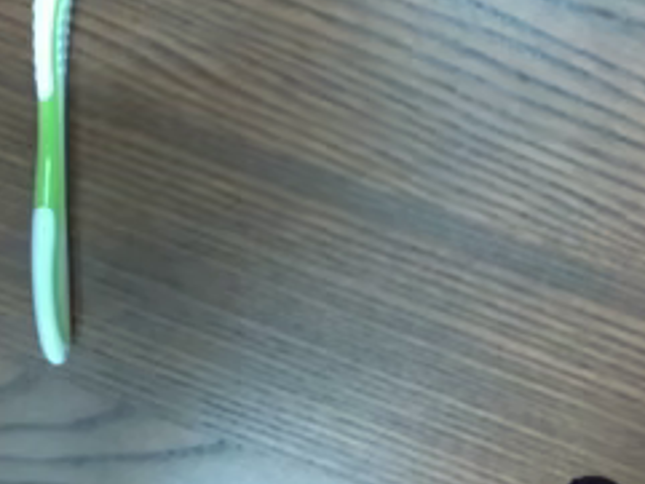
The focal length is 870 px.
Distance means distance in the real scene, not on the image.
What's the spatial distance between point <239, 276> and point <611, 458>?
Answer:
approx. 125mm
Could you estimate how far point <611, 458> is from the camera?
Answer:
approx. 273mm
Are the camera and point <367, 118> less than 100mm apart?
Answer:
no
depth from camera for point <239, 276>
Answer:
approx. 256mm
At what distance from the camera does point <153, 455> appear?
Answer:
approx. 271mm
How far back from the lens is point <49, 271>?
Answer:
approx. 247mm
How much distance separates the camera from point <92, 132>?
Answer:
approx. 243mm
